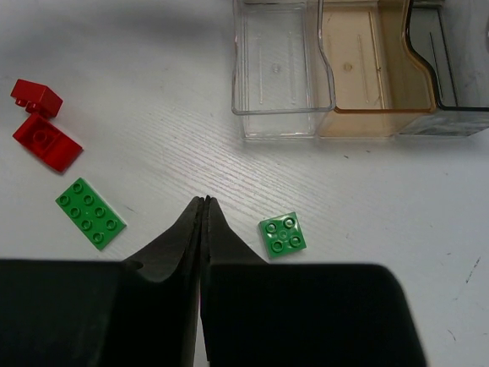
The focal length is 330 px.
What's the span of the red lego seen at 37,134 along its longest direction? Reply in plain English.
My estimate is 5.9 cm.

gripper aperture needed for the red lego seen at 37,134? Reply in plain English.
That'd be about 3.2 cm.

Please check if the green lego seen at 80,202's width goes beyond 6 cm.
Nope.

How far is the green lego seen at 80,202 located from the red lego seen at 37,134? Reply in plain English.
About 7.8 cm, straight-line.

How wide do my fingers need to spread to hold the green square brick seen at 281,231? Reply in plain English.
About 3.2 cm, judging by the image.

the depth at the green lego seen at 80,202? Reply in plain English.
Close to 30.7 cm.

